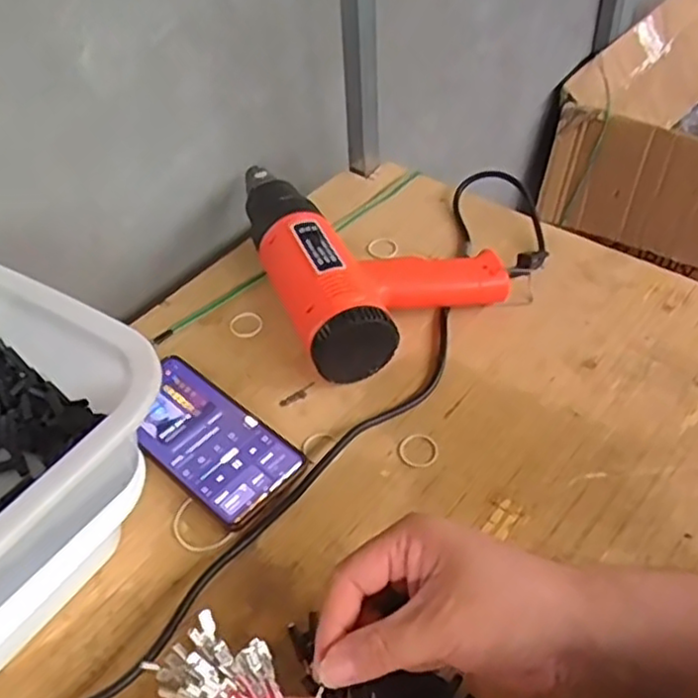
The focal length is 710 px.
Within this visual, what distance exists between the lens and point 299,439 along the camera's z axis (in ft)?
1.76

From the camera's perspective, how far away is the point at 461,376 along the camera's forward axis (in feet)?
1.88

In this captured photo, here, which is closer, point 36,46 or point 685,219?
point 36,46

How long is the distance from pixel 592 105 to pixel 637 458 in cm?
109.5

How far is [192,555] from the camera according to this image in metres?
0.48

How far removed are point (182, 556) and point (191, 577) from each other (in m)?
0.02

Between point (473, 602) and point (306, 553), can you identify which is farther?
point (306, 553)

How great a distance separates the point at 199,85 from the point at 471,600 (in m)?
0.55

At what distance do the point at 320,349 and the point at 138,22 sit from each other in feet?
1.06

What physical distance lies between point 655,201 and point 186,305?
100.8cm

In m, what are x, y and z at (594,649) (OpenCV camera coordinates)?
(0.118, 0.145, 0.340)

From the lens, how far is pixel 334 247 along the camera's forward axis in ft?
1.98

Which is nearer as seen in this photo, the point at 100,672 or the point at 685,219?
the point at 100,672

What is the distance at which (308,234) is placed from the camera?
0.60 metres

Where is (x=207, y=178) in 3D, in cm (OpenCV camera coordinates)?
(-14.5, -17.4, 72.1)

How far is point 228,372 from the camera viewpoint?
593mm

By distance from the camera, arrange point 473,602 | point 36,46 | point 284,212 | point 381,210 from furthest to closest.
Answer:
1. point 381,210
2. point 284,212
3. point 36,46
4. point 473,602

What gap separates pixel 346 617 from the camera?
353 mm

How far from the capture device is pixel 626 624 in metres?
0.34

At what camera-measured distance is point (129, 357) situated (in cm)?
39.0

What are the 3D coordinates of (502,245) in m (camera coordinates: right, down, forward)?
(0.149, -0.101, 0.685)

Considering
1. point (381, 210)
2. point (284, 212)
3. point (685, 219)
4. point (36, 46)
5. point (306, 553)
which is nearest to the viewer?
point (306, 553)

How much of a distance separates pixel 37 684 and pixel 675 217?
127.1 centimetres
